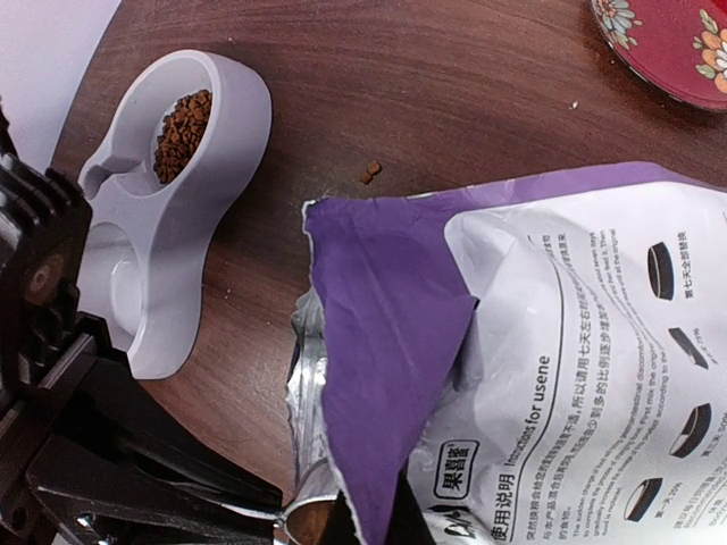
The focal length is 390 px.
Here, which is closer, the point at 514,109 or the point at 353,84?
the point at 514,109

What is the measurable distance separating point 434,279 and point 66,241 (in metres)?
0.097

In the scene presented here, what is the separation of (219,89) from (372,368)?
0.250 metres

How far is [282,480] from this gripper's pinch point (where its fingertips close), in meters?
0.234

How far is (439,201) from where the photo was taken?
0.132m

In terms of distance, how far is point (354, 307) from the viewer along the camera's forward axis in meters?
0.092

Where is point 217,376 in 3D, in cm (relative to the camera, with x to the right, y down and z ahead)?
(-12.7, 8.9, 29.9)

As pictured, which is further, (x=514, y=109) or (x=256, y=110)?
(x=256, y=110)

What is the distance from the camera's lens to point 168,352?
0.288m

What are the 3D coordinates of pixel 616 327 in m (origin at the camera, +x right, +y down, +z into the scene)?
(0.062, 0.015, 0.083)

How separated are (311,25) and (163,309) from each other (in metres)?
0.267

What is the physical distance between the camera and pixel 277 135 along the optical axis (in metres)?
0.289

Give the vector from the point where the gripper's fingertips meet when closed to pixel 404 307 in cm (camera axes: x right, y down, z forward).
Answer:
(0.7, -4.5, 0.5)

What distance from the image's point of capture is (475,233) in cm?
11.8

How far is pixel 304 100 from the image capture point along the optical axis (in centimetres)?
28.3

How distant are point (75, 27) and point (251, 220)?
0.437m

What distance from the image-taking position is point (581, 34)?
22.3 cm

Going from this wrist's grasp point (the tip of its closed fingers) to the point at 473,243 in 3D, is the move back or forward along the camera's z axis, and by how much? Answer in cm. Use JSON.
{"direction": "forward", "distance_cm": 2.5}

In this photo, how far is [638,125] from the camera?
0.212 m

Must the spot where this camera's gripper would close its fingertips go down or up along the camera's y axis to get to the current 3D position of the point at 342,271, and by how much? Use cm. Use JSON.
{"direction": "up", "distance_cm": 5.4}

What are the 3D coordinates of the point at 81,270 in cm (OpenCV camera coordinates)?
(-27.8, 0.1, 30.0)

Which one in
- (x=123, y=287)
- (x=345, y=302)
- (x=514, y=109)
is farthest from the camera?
(x=123, y=287)

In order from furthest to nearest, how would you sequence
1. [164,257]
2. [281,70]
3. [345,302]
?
[281,70] > [164,257] > [345,302]

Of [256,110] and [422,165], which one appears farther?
[256,110]

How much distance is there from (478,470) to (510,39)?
11.07 inches

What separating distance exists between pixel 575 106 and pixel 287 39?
0.241 meters

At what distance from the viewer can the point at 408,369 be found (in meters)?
0.084
